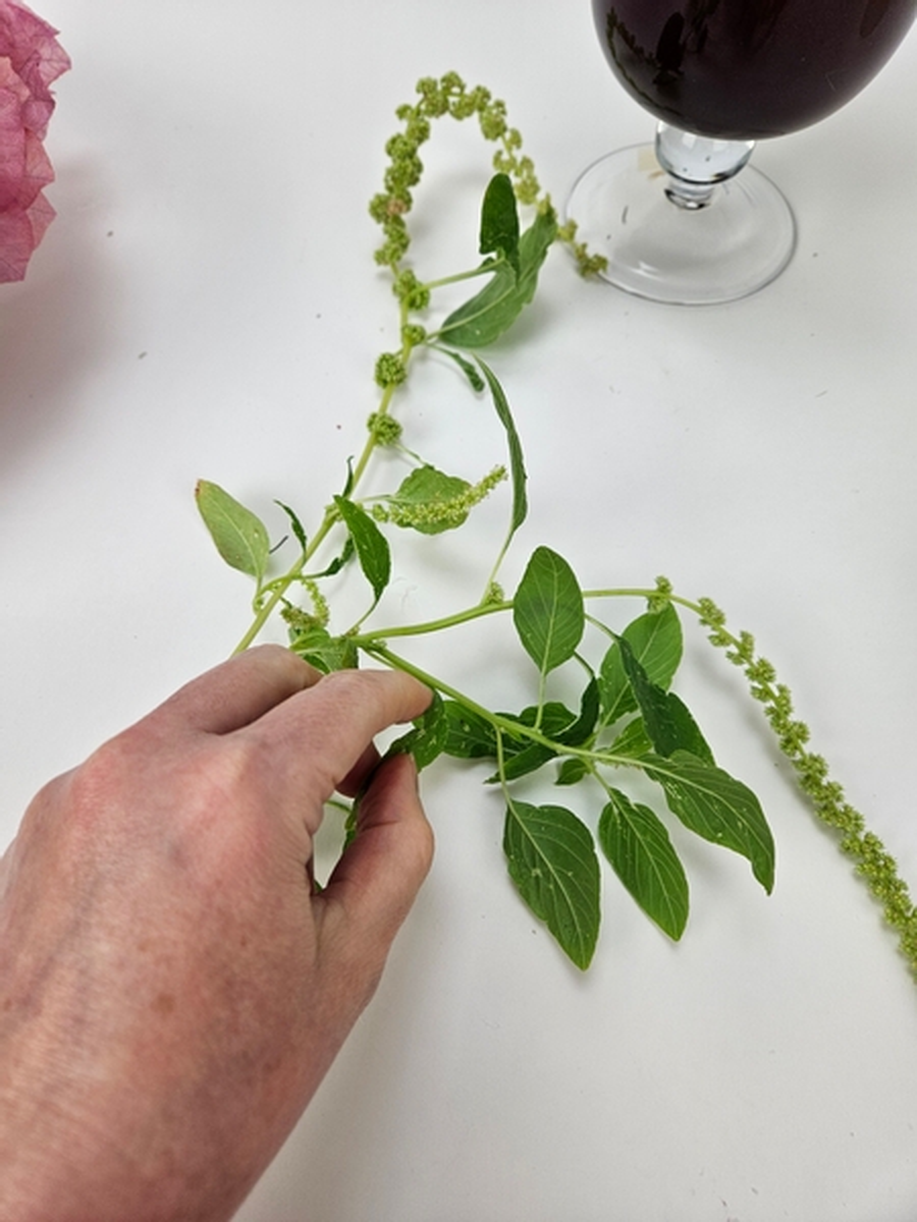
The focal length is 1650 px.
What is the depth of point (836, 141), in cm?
58.3
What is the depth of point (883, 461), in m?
0.50
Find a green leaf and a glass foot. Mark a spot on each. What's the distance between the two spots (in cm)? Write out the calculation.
Green leaf: at (514, 449), depth: about 39.8 cm
Glass foot: at (681, 231), depth: about 55.5 cm
Offset across the image: about 10.8 cm
Depth offset = 55.5 - 39.8 = 15.7 cm
Distance = sqrt(offset across the image^2 + depth offset^2) = sqrt(10.8^2 + 15.7^2) = 19.1 cm
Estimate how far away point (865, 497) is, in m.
0.49
